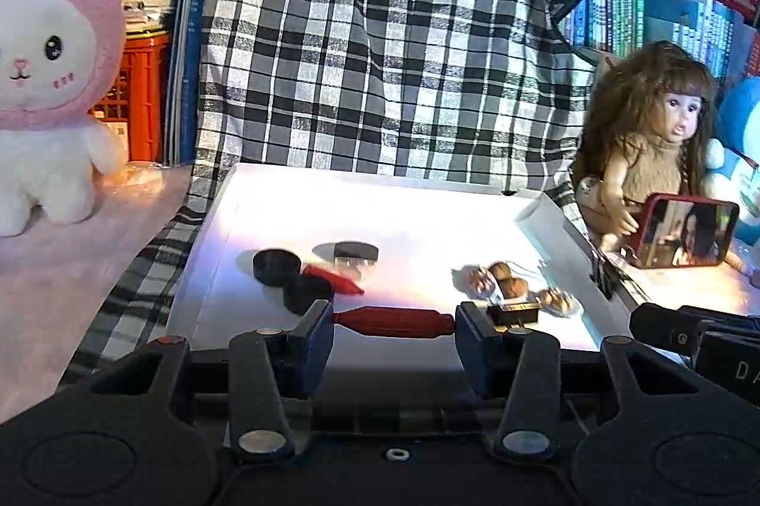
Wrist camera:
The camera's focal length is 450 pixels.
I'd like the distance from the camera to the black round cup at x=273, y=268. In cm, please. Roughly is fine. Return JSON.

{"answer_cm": 30}

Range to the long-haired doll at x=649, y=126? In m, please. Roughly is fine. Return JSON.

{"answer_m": 0.43}

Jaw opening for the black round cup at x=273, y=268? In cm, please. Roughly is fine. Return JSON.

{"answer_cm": 3}

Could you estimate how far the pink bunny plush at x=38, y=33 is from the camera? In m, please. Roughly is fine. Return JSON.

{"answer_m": 0.23}

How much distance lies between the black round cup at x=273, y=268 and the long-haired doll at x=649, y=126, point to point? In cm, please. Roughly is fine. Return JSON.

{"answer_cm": 41}

